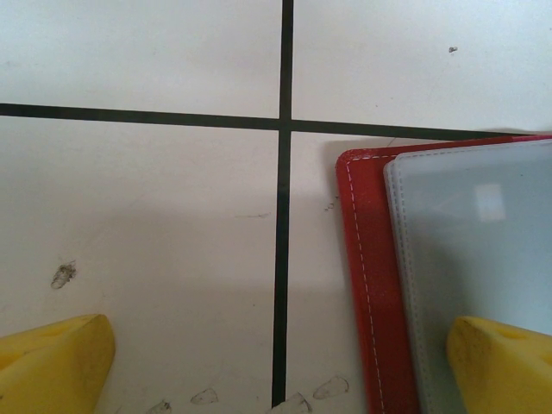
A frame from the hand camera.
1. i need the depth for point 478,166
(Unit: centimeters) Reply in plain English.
The distance between the lens and point 478,166 is 11.0 cm.
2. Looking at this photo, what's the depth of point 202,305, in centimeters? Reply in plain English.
The depth of point 202,305 is 9.9 cm.
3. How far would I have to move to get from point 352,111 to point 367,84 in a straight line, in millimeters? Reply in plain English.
Between point 352,111 and point 367,84, the distance is 11 mm.
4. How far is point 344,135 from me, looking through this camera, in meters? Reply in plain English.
Point 344,135 is at a depth of 0.110 m.
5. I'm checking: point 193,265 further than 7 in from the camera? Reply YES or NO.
NO
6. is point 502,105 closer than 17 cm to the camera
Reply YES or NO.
YES
